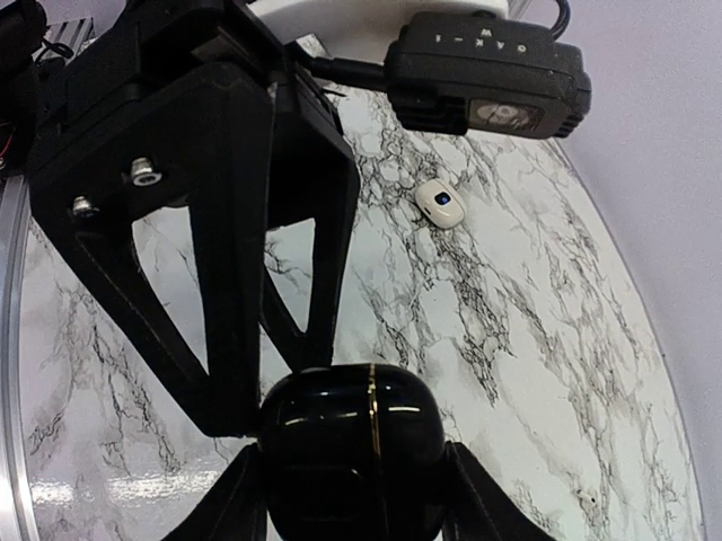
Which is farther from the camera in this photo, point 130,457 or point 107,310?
point 130,457

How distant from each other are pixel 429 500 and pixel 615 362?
1.414 feet

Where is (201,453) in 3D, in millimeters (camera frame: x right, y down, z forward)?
(-104, 129, 236)

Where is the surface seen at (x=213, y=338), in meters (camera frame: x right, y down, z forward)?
(-0.030, 0.016, 0.081)

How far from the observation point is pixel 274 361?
28.2 cm

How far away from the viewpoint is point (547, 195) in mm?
477

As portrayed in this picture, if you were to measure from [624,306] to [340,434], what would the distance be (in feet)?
1.673

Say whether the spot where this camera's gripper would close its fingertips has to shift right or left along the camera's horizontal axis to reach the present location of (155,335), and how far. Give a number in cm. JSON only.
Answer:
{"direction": "left", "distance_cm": 4.8}

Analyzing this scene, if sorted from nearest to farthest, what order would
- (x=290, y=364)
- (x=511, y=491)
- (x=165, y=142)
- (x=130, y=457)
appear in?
(x=165, y=142), (x=290, y=364), (x=130, y=457), (x=511, y=491)

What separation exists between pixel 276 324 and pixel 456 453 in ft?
0.284

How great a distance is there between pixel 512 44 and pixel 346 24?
0.148 feet

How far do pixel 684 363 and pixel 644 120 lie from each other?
35.6 cm

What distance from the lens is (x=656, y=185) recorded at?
0.429 m

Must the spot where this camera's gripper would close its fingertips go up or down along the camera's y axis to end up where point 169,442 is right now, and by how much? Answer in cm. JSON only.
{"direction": "down", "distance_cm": 7.0}

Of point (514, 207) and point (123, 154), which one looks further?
point (514, 207)

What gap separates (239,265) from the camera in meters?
0.076

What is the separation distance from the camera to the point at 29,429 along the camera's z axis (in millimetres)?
199

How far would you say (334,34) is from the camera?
0.318ft

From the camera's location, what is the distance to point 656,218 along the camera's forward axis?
1.433 feet

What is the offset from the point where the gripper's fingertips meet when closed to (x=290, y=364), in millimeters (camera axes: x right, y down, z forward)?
(-25, -14, 53)

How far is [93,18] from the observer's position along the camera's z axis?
1.353 feet

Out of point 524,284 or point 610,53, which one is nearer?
point 524,284

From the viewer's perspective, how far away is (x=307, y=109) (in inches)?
4.12

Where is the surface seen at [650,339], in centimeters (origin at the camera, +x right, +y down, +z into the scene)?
(41.1, 9.9, 42.0)

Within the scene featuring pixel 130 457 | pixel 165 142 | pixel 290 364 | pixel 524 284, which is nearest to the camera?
pixel 165 142

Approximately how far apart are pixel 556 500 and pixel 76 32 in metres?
0.818

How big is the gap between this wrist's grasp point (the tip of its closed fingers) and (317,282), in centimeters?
6.9
